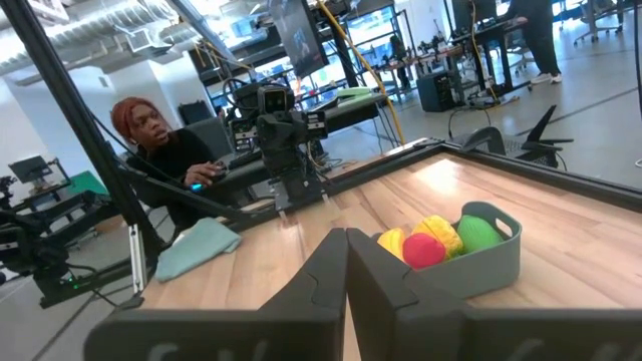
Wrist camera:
Weighing pixel (x=251, y=173) against pixel (x=454, y=115) for camera distance, the nearer is pixel (x=251, y=173).
Pixel (x=631, y=192) and pixel (x=295, y=258) differ in depth, and the closer of them is pixel (x=631, y=192).
The camera sees pixel (x=186, y=74) at a depth of 5.37m.
Pixel (x=163, y=50) appears at a camera distance of 5.15m.
The z-distance from the camera to pixel (x=67, y=169) is 4.40m.
Going straight from pixel (x=251, y=173) to pixel (x=295, y=258) covers 0.60m.
